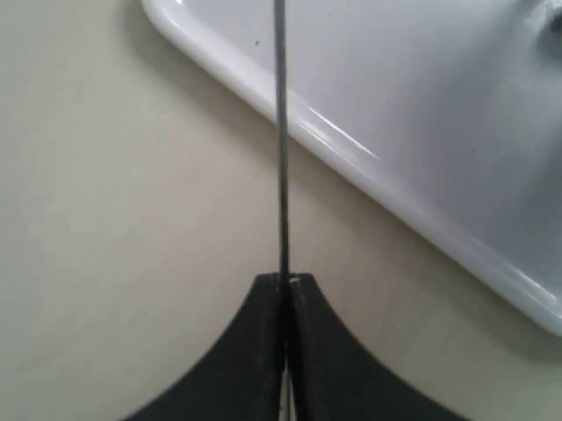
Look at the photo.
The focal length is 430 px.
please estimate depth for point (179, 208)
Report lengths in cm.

Its depth is about 18.5cm.

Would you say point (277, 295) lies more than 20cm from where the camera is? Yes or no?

No

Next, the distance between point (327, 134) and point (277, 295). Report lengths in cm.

That's roughly 10.3cm.

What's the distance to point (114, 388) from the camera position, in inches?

6.8in or so.

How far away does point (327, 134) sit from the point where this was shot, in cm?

Looks like 19.0cm.

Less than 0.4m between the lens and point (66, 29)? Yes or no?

Yes

